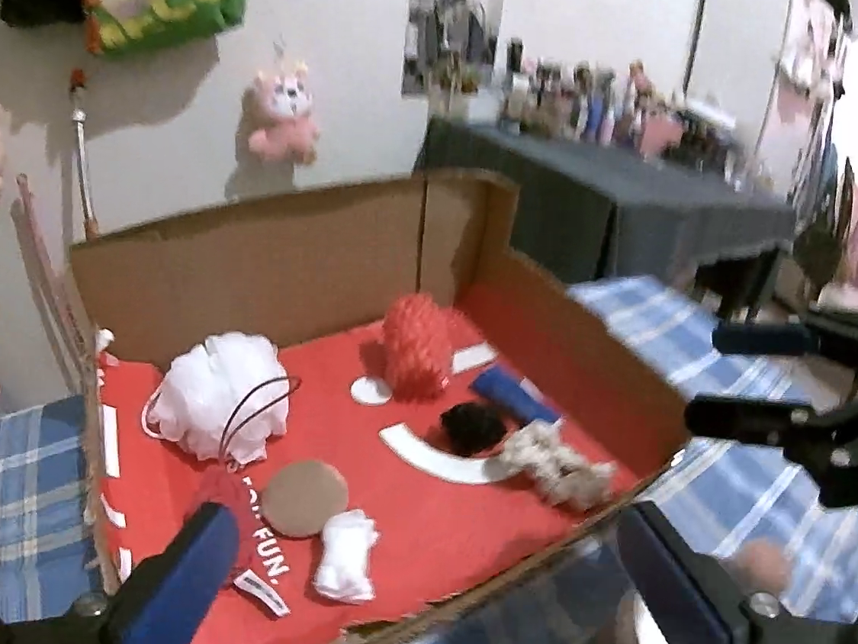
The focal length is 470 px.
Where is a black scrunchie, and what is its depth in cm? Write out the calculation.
Position in the image: (472, 428)
Edge pixels: (439, 425), (508, 431)
Apparent size = √((508 − 439)² + (431 − 425)²) = 69 px
True size ≈ 4.8 cm
Depth = focal length × true size / apparent size = 470 × 4.8 / 69 = 32.7 cm
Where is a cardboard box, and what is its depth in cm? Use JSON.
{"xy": [289, 256], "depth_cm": 34.0}
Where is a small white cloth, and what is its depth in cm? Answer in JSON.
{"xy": [346, 554], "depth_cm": 23.5}
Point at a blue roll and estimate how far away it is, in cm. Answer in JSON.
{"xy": [514, 397], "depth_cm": 35.3}
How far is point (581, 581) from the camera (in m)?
0.253
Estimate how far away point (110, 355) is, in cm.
29.5
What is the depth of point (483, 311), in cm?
44.8
